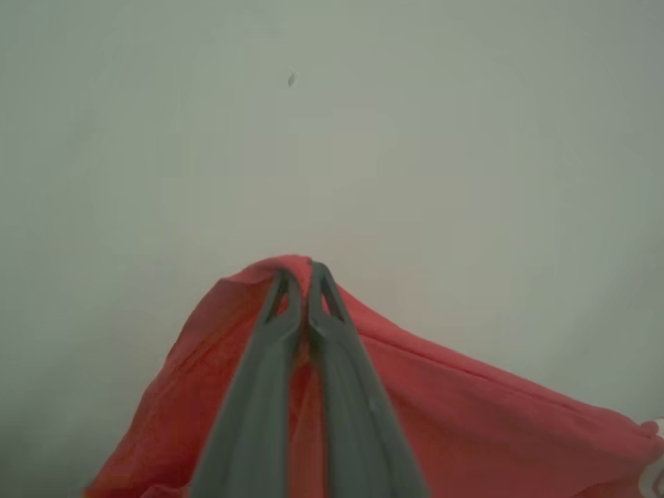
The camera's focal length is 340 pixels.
Say the depth of the spot at pixel (90, 43). 0.179 m.
Can you tell me which is farther away, the spot at pixel (450, 68) or the spot at pixel (191, 262)? The spot at pixel (450, 68).
Give me the range from the camera to the spot at pixel (187, 105). 0.210 m.
depth of the spot at pixel (167, 279) 0.236 m.
Who is nearer to the camera, the spot at pixel (218, 117) or the spot at pixel (644, 131)? The spot at pixel (218, 117).
How much is the distance from the spot at pixel (187, 105) to the spot at pixel (167, 279)? 0.122 m.
